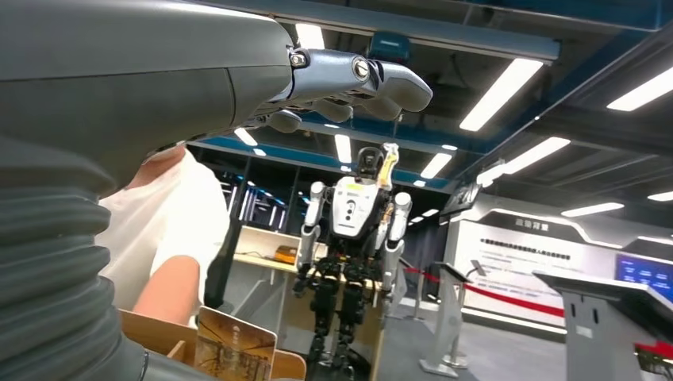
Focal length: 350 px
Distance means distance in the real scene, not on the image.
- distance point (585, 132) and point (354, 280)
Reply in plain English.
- My estimate is 3.5 m.
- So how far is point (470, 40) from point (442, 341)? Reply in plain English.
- ~2.7 m
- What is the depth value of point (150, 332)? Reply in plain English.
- Depth: 0.3 m.
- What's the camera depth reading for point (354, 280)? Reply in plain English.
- Maybe 2.1 m.
